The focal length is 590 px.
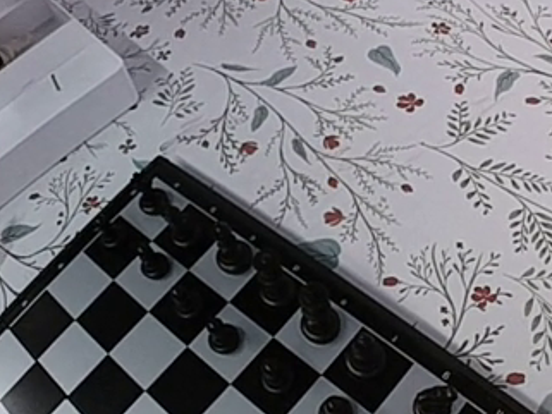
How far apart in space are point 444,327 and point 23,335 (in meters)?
0.23

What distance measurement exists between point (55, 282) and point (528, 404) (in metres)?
0.27

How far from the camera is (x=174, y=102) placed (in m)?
0.41

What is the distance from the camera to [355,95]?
1.269 feet

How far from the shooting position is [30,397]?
0.940 feet

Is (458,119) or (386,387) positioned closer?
(386,387)

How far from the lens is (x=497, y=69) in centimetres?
38.1

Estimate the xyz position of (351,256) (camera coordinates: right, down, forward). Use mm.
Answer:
(42, 27, 321)

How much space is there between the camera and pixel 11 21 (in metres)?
0.49

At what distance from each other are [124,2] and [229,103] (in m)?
0.18

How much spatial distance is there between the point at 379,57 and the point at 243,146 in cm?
11.9

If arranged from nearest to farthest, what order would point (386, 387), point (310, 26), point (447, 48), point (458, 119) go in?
point (386, 387)
point (458, 119)
point (447, 48)
point (310, 26)

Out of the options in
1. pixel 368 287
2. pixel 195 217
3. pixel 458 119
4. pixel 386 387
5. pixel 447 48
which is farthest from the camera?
pixel 447 48

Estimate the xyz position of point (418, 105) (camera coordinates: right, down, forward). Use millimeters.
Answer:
(93, -67, 373)

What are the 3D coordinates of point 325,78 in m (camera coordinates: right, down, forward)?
(0.035, -0.089, 0.400)

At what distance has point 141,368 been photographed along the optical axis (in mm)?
286

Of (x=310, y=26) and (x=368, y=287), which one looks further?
(x=310, y=26)

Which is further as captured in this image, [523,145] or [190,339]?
[523,145]

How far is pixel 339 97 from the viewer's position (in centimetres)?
38.8

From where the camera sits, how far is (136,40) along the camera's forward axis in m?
0.47

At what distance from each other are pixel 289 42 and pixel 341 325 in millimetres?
233

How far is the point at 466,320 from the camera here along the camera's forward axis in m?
0.29

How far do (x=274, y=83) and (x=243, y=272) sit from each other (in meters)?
0.16
